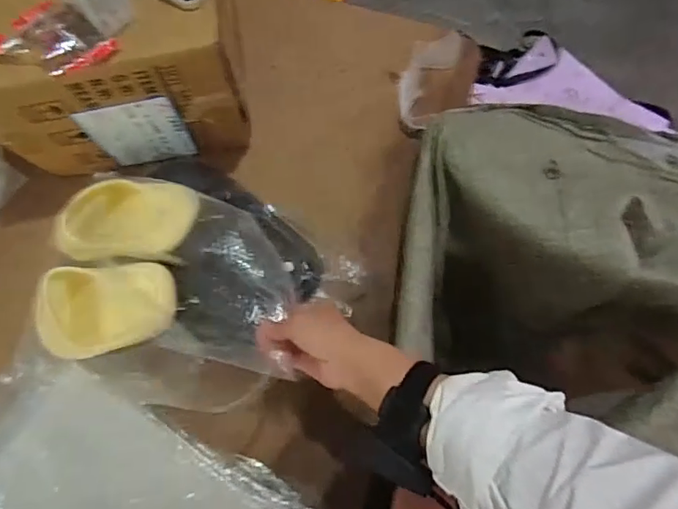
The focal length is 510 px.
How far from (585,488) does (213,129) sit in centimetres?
52.2

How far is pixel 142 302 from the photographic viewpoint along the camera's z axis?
51.8 cm

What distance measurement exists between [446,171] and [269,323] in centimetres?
30.4

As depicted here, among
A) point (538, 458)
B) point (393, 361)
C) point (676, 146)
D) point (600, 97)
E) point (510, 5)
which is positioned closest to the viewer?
point (538, 458)

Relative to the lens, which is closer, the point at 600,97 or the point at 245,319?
the point at 245,319

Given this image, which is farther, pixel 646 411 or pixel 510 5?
pixel 510 5

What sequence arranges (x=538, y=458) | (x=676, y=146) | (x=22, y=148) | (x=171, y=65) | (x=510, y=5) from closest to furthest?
1. (x=538, y=458)
2. (x=171, y=65)
3. (x=22, y=148)
4. (x=676, y=146)
5. (x=510, y=5)

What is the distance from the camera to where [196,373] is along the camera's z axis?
1.726 feet

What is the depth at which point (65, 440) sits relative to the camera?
22.90 inches

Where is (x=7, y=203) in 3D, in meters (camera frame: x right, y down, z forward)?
(-0.450, -0.069, 0.651)

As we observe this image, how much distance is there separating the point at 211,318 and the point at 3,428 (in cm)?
30.3

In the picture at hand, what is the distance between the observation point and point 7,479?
57.3 cm

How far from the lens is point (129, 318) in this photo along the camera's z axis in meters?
0.52

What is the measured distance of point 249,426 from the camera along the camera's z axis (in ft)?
2.02

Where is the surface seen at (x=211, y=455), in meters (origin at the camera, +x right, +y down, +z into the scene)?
(-0.149, 0.228, 0.602)

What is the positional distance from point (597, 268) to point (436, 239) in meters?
0.18

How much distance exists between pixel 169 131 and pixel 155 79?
0.10m

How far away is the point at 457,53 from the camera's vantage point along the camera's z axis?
729 mm

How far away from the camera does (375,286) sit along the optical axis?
64.7 cm

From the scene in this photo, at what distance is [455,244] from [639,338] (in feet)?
1.31

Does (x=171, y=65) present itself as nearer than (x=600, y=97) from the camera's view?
Yes

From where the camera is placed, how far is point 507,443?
0.36 meters

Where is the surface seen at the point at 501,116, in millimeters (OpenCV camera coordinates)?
(211, -184, 667)
